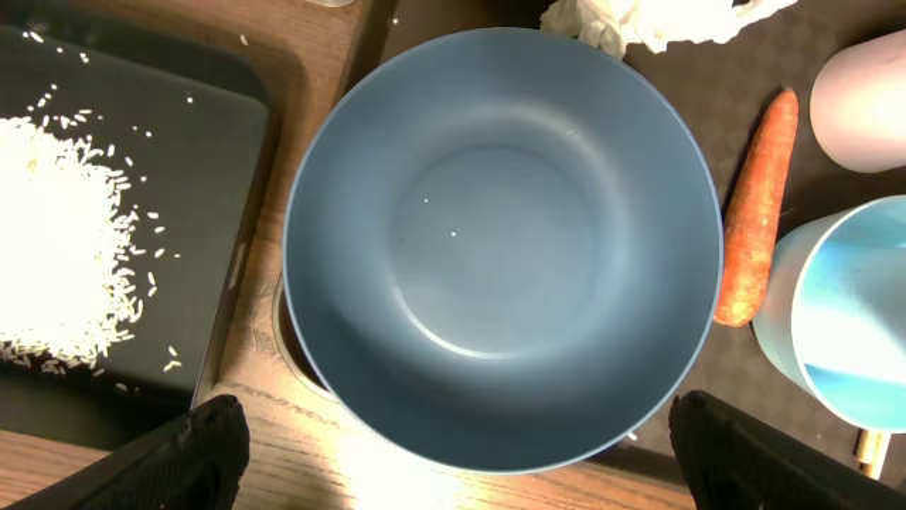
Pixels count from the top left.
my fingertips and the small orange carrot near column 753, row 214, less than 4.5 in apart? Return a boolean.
False
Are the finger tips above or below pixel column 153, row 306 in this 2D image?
Below
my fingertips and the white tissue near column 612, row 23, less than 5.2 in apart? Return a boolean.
False
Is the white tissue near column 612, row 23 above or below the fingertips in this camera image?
Above
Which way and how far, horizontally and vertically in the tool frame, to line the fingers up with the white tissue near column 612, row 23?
Right 3.2 in, then up 3.0 in
